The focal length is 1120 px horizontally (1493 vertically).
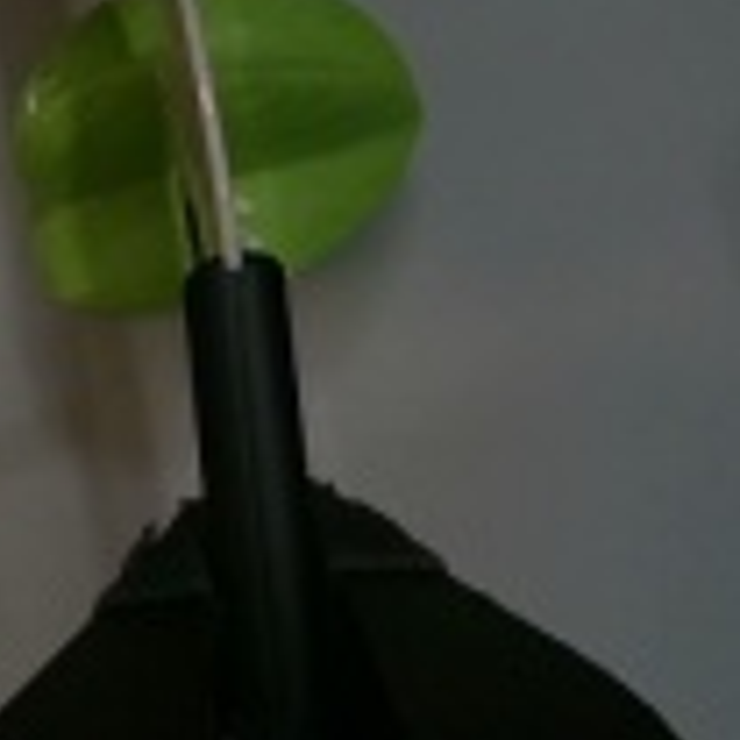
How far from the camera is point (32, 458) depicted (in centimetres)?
22.3

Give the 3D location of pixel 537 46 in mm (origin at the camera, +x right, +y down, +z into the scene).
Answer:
(34, -50, 239)

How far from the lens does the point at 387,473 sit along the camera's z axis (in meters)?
0.226

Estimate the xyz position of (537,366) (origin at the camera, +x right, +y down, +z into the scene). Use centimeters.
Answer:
(3.3, 0.0, 23.1)

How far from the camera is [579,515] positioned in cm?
22.7

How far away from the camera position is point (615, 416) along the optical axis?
23.0 centimetres

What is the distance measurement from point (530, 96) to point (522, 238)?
23mm

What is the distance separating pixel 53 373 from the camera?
0.226 meters

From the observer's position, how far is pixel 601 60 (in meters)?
0.240

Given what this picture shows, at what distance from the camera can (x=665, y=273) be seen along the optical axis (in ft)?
0.768

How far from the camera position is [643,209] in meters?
0.236

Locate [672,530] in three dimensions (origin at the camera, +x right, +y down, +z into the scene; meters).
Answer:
(0.058, 0.024, 0.228)

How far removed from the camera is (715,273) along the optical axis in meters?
0.235
